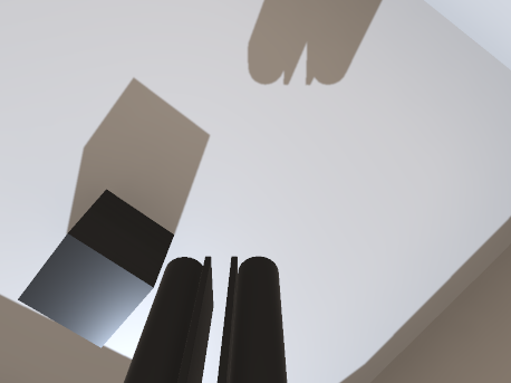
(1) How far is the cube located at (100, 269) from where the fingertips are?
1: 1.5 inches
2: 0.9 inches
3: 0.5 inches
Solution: 1
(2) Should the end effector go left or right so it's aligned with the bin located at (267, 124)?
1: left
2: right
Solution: 2
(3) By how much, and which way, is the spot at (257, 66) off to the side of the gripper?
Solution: right: 0.4 inches
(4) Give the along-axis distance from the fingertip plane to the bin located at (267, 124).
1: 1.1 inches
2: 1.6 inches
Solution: 2
